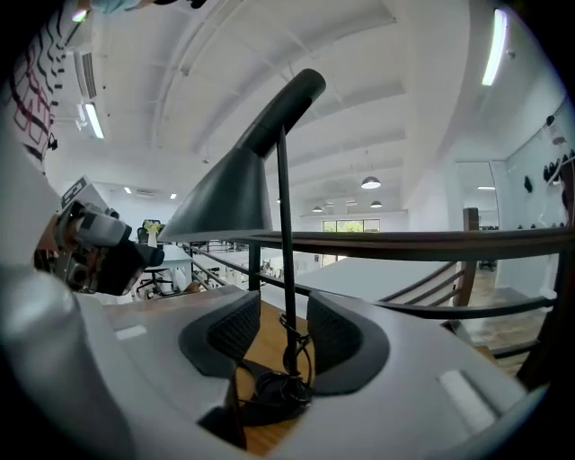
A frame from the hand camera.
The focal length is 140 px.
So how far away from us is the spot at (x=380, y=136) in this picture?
2.85 m.
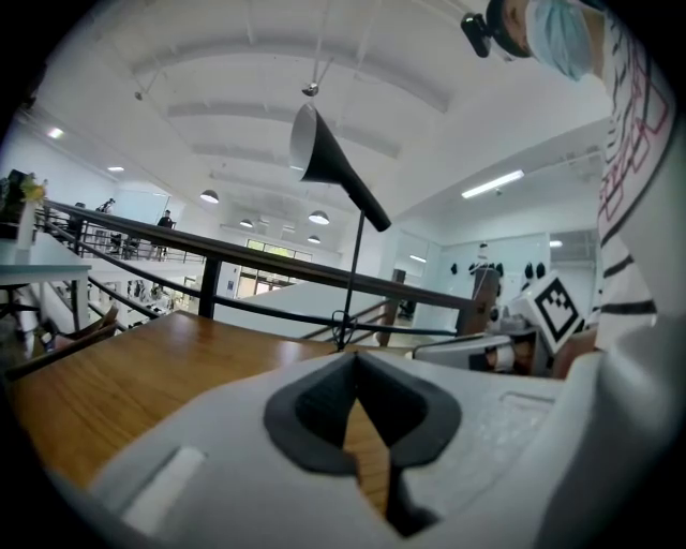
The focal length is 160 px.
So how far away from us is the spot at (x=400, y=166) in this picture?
2.91 m.
